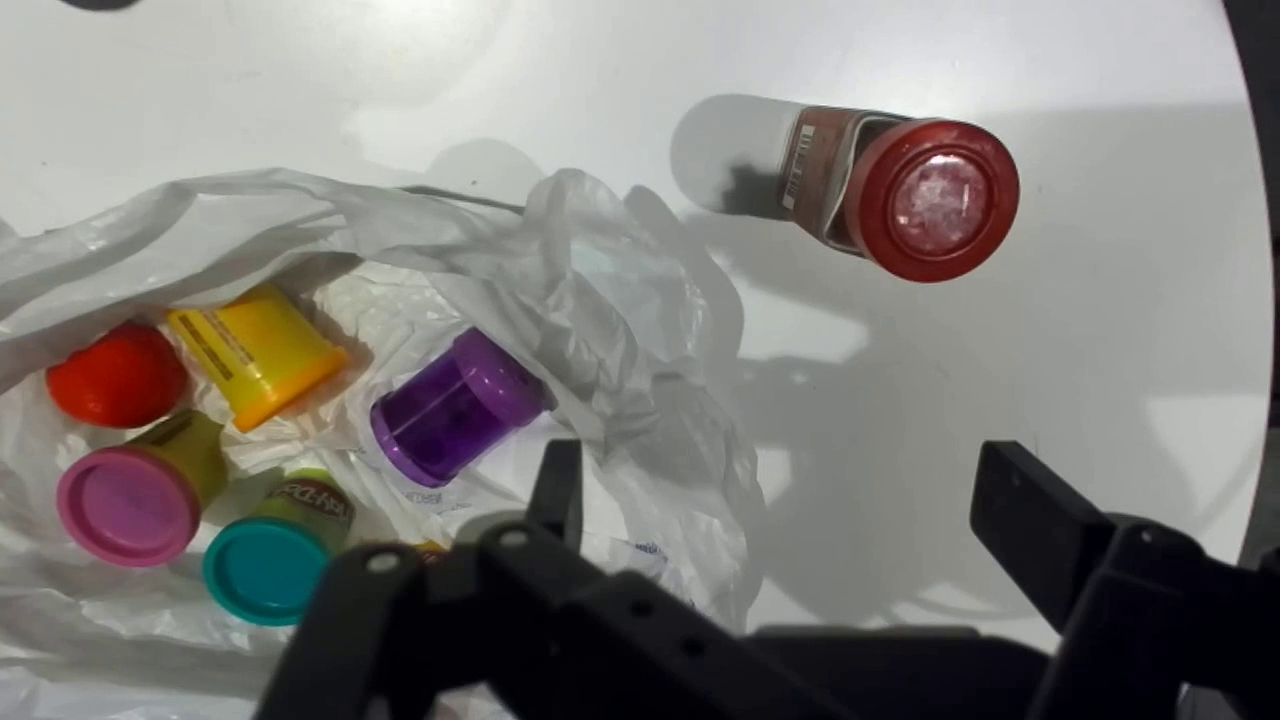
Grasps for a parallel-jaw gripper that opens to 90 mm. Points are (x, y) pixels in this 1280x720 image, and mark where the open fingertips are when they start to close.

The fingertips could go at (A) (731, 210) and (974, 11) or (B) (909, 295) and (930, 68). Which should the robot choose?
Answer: B

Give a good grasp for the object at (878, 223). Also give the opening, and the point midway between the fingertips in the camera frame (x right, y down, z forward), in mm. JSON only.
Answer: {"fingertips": [[783, 278], [1023, 96]], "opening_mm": 86, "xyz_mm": [78, -53, 223]}

